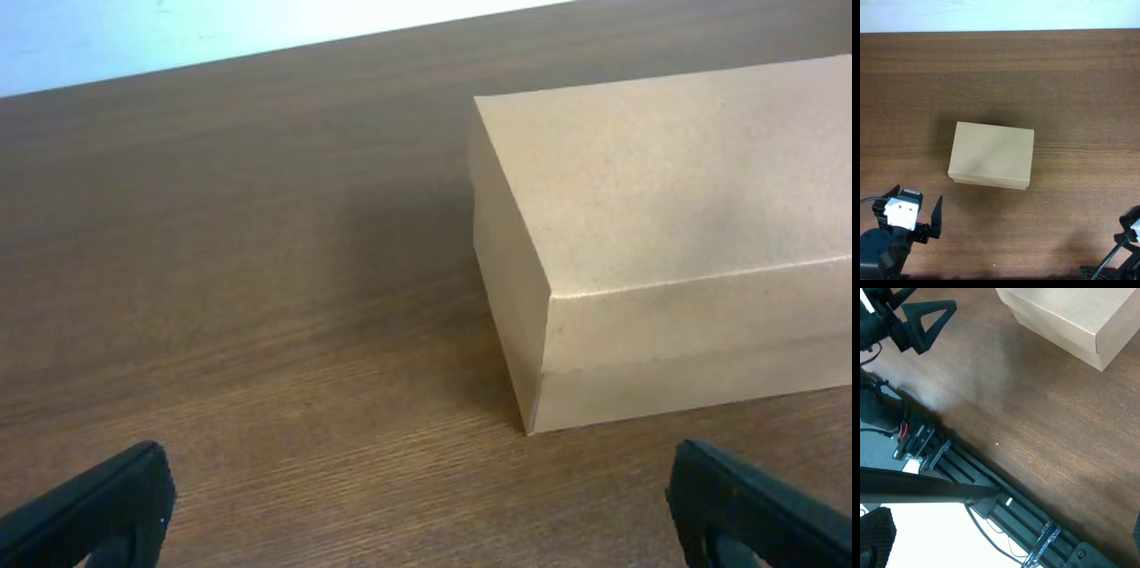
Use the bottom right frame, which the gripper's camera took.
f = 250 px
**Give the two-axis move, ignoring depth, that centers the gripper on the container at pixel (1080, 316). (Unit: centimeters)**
right by 7.9 / up by 6.7

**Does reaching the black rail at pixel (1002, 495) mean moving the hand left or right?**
left

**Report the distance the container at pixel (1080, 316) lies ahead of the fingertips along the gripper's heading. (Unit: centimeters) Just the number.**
27.0

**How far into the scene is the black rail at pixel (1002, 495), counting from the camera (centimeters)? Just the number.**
38.0

